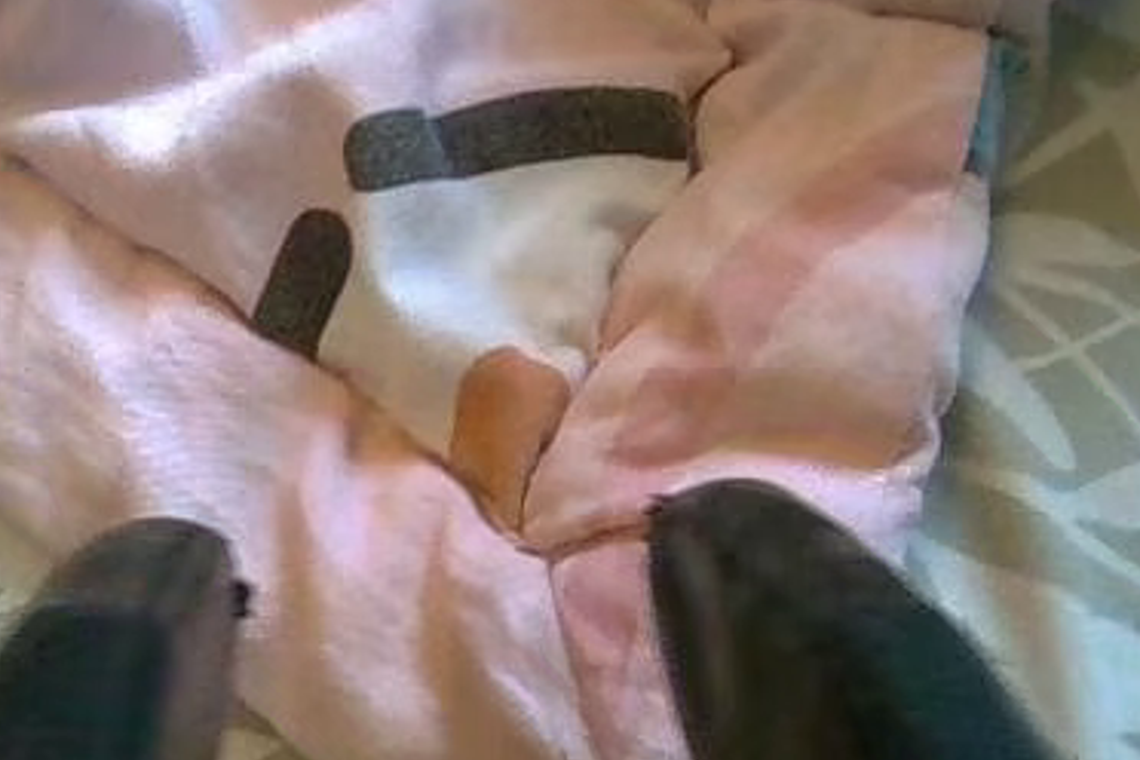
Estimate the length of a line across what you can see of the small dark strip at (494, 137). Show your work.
Actual size ≈ 5.0 cm
Edge pixels: (344, 152), (689, 118)
Apparent size = √((689 − 344)² + (152 − 118)²) = 347 px
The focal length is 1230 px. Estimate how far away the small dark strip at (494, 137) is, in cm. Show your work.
Distance from the camera = focal length × actual size / apparent size = 1230 × 5.0 / 347 = 17.7 cm
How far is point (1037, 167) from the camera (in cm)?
19.0
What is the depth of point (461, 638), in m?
0.159
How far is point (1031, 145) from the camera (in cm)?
19.1
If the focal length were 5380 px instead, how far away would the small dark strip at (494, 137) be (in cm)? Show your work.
Distance from the camera = focal length × actual size / apparent size = 5380 × 5.0 / 347 = 77.5 cm
